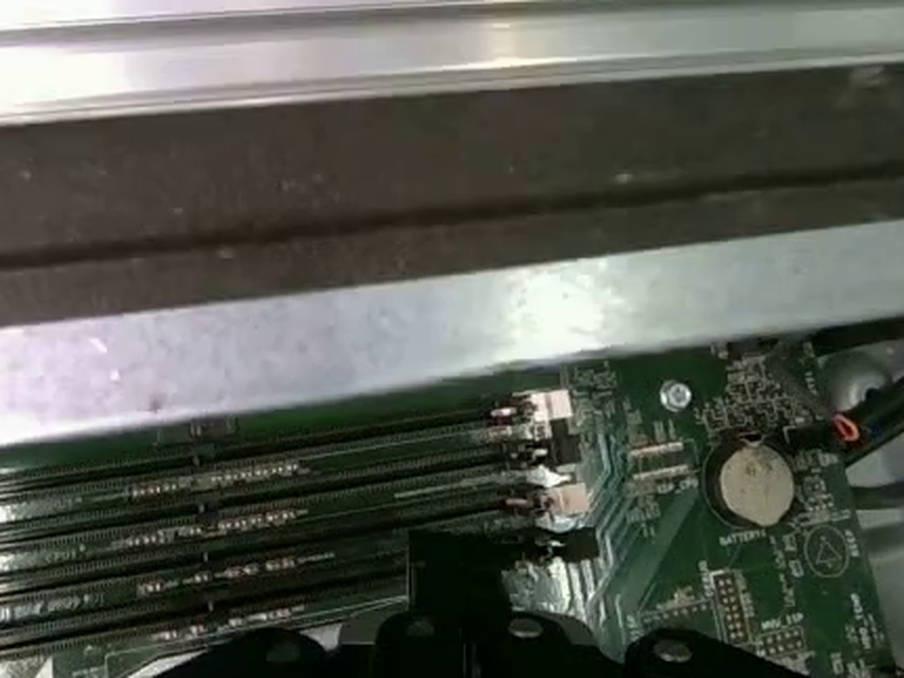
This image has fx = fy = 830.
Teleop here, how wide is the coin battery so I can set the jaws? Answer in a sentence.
I'd estimate 2.3 cm.

